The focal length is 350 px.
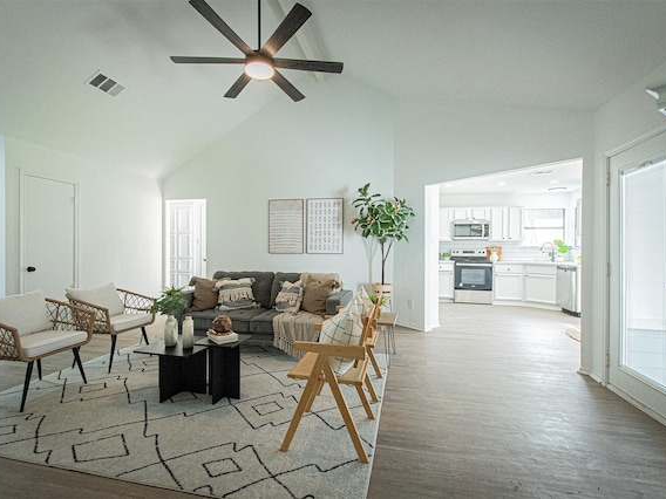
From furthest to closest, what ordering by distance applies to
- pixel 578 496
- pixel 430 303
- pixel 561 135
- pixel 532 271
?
pixel 532 271
pixel 430 303
pixel 561 135
pixel 578 496

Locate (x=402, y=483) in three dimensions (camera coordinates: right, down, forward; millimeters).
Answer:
(369, 1243, 1853)

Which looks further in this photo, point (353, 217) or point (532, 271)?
point (532, 271)

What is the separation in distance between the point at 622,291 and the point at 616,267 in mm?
209

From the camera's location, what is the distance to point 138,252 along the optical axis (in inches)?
231

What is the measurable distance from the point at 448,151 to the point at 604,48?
234cm

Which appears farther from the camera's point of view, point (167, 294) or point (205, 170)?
point (205, 170)

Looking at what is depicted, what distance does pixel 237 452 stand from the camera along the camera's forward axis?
2071mm

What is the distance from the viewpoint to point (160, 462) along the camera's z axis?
1969 millimetres

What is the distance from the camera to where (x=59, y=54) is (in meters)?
3.25

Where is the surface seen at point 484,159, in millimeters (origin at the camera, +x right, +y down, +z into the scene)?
(1946, -1154, 4506)

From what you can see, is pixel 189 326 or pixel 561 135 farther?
pixel 561 135

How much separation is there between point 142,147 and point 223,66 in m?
1.84

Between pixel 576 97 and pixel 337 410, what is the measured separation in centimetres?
357

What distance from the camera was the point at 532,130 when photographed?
157 inches

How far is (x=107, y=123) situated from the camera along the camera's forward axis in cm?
441

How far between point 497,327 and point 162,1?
19.4 feet

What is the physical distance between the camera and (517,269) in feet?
24.4

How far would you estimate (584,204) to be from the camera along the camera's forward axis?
3.55m

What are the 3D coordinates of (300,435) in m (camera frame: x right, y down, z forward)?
(-0.21, 1.21, 2.26)

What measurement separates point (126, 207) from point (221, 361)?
4041mm

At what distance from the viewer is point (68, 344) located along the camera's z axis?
291cm

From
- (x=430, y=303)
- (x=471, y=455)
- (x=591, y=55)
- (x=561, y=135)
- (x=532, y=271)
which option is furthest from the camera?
(x=532, y=271)
